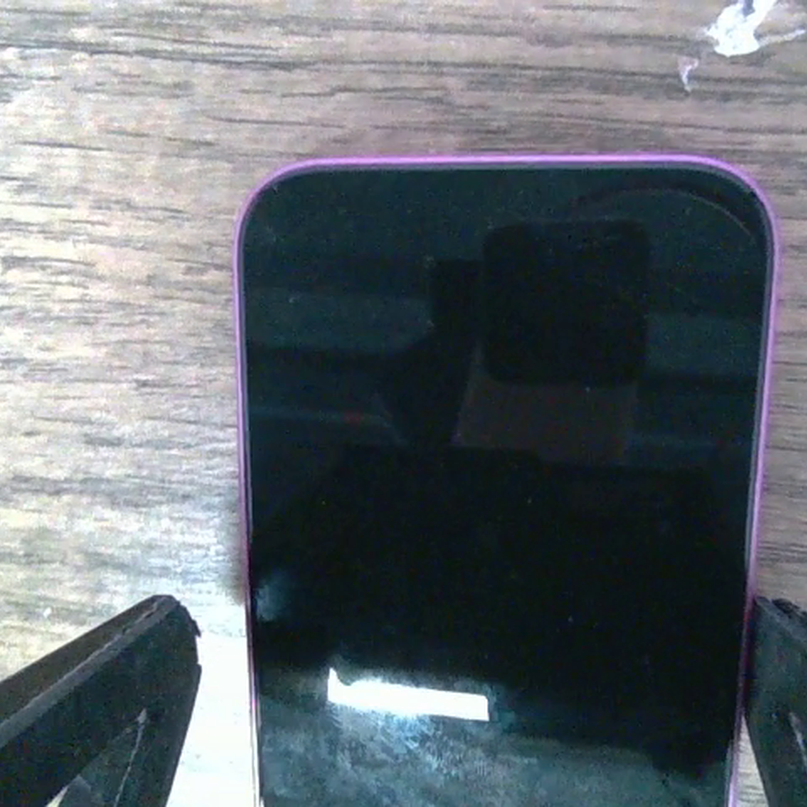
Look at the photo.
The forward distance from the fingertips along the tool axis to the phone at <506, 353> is 0.01 metres.
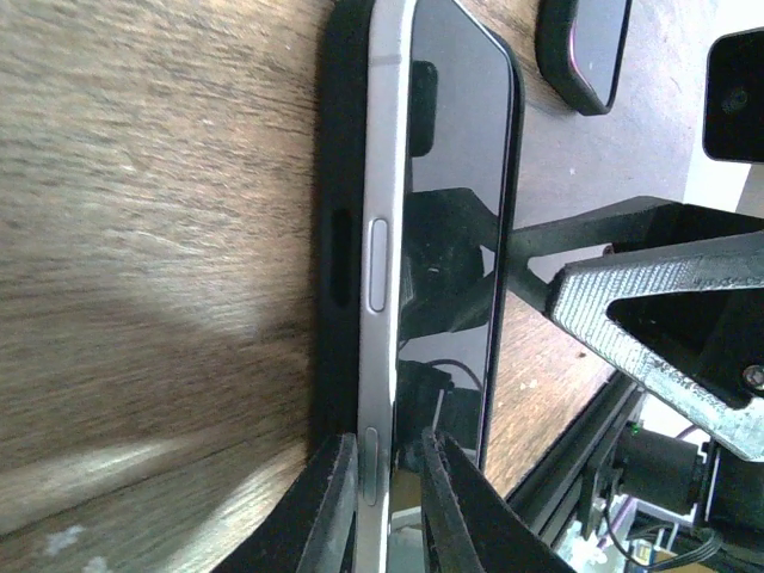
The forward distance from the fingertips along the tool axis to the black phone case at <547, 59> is 0.11 metres.
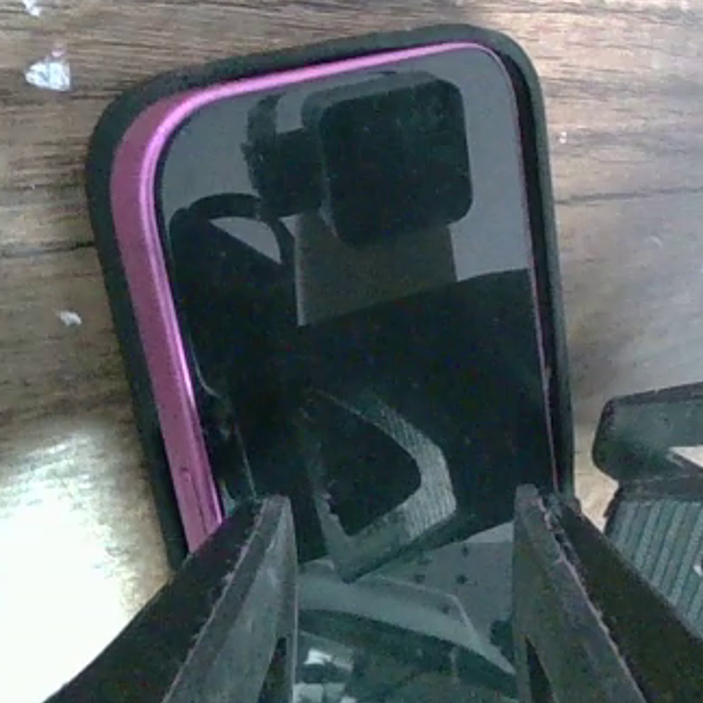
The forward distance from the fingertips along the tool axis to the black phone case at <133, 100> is 0.03 metres.
